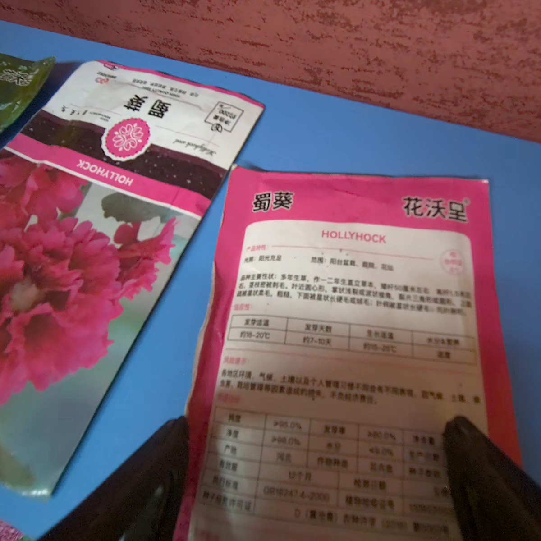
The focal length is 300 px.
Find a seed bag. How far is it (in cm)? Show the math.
Location: (352, 303)
Opposite edges: (203, 354), (508, 368)
Apparent size = √((508 − 203)² + (368 − 354)²) = 305 px
Actual size ≈ 10.7 cm
Distance = focal length × actual size / apparent size = 300 × 10.7 / 305 = 10.5 cm
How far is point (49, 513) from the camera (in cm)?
9.6
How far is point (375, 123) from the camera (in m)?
0.15
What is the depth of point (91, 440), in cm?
10.3
